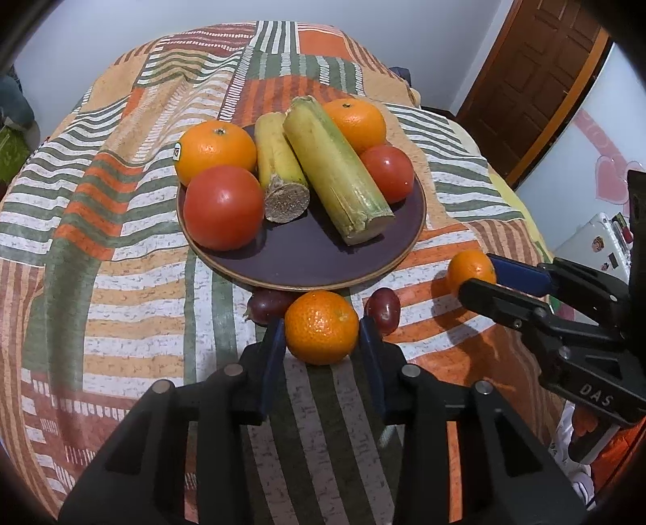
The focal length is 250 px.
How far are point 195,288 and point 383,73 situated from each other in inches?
20.77

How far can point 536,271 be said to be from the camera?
0.11 m

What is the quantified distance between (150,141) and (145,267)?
17.2 cm

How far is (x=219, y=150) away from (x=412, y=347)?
0.566ft

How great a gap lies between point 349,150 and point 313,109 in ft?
0.14

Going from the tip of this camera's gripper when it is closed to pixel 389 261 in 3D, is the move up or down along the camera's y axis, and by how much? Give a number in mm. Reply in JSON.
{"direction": "up", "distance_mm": 34}

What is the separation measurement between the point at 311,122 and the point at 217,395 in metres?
0.16

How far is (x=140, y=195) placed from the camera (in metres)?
0.16

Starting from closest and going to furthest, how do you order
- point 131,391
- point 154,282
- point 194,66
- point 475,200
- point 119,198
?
point 131,391 < point 154,282 < point 119,198 < point 475,200 < point 194,66

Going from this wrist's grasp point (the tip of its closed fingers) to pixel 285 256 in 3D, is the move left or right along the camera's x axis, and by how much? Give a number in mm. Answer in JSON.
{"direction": "left", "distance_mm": 24}

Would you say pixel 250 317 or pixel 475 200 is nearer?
pixel 250 317

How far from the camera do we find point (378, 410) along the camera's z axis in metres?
0.07

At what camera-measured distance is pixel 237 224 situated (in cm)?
12.3

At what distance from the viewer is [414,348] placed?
13.3cm

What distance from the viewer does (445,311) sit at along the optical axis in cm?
15.0

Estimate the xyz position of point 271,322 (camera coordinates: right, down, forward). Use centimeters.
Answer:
(-2.4, 2.8, 10.9)

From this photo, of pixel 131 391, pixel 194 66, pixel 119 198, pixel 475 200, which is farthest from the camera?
pixel 194 66

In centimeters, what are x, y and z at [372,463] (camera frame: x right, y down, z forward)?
(2.4, 10.2, 9.2)

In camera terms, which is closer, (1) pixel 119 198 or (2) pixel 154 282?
(2) pixel 154 282

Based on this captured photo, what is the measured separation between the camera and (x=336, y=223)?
0.488 feet

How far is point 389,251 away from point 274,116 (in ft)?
0.50

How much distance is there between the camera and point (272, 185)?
0.14 m

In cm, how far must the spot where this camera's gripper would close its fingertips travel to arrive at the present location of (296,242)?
6.0

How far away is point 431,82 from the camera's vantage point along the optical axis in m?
1.42

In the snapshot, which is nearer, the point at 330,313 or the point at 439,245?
the point at 330,313

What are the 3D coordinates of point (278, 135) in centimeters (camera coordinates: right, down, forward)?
(-3.5, -9.6, 17.1)

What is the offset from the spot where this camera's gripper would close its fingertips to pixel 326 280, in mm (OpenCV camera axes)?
(2, -24, 8)
